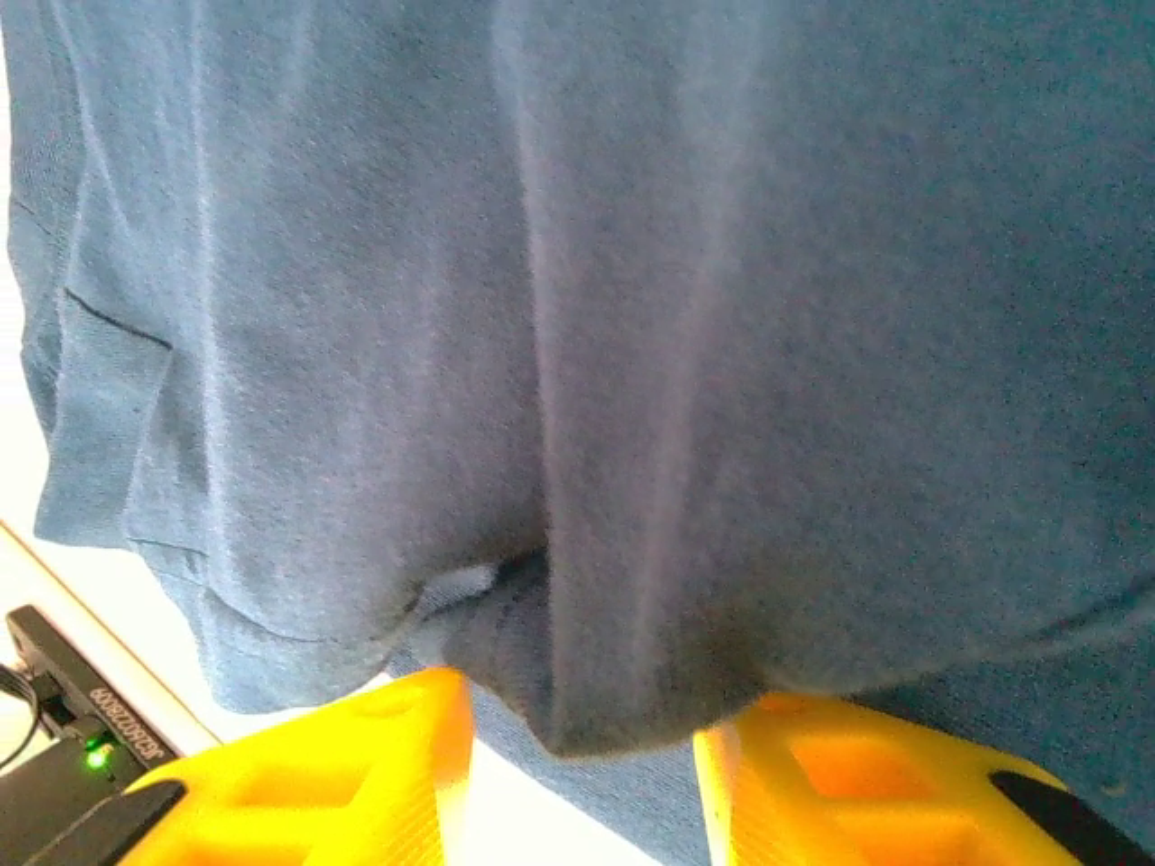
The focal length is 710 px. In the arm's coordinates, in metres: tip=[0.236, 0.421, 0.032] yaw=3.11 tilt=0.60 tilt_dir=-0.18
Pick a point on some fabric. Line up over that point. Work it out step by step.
Fabric: at (728, 323)
Going straight down, the gripper lands at: (580, 702)
Error right in the picture ≈ 0.016 m
Error up in the picture ≈ 0.053 m
Picture right, in the arm's axes = (cos(yaw), sin(yaw)) = (cos(3.11), sin(3.11)) = (-1.000, 0.032)
Picture up, in the arm's axes = (-sin(yaw), cos(yaw)) = (-0.032, -1.000)
Move = error right · picture right + error up · picture up = 0.016 · (-1.000, 0.032) + 0.053 · (-0.032, -1.000) = (-0.018, -0.052) m
New position = tip + move = (0.236, 0.421) + (-0.018, -0.052) = (0.218, 0.369) m
Distance to move = √((-0.018)² + (-0.052)²) = 0.055 m
Lined up already (within 0.02 m)? 0.055 ≥ 0.02, so no
